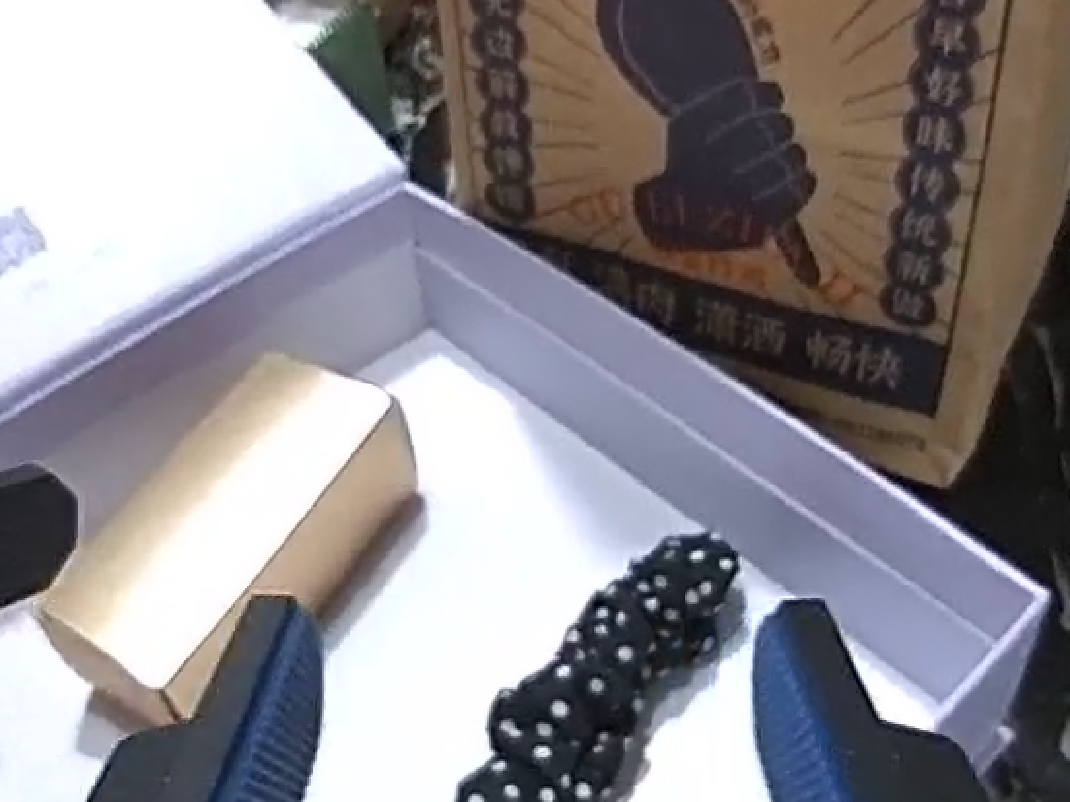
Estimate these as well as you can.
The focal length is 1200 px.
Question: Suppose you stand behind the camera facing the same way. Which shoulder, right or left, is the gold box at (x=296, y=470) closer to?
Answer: Left

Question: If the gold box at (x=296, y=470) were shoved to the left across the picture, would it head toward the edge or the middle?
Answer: The edge

